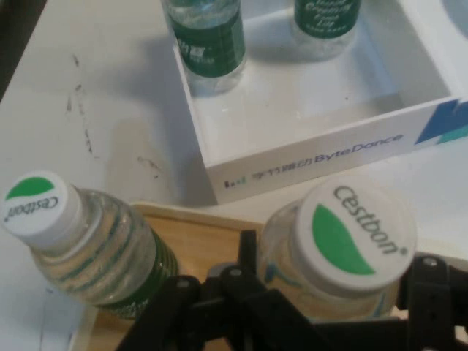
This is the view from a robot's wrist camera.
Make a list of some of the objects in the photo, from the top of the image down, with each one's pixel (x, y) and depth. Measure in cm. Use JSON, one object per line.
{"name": "white box", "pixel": [288, 121], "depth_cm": 41.9}
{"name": "wooden tray", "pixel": [199, 241], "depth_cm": 37.1}

